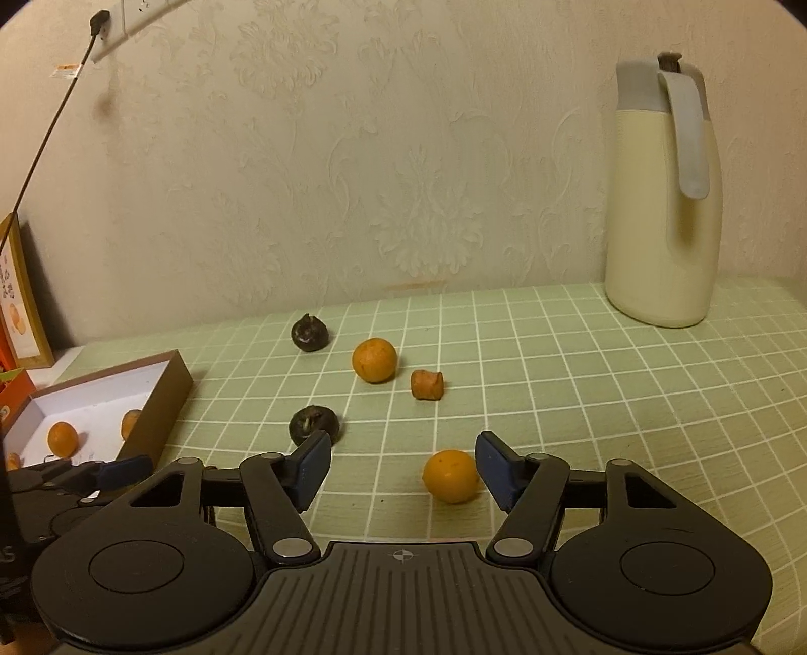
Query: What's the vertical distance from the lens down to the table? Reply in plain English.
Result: It's 20.3 cm up.
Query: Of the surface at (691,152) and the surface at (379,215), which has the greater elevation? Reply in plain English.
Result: It's the surface at (691,152).
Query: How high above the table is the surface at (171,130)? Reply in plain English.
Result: Its height is 29.1 cm.
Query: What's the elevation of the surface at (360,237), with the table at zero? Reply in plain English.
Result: It's 7.7 cm up.
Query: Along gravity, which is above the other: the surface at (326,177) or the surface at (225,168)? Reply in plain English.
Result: It's the surface at (225,168).
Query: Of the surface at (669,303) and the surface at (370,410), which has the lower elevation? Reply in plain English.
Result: The surface at (370,410) is lower.
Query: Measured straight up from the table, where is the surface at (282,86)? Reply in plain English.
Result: Its height is 29.0 cm.
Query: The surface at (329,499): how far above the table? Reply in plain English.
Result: Its height is 0.0 cm.
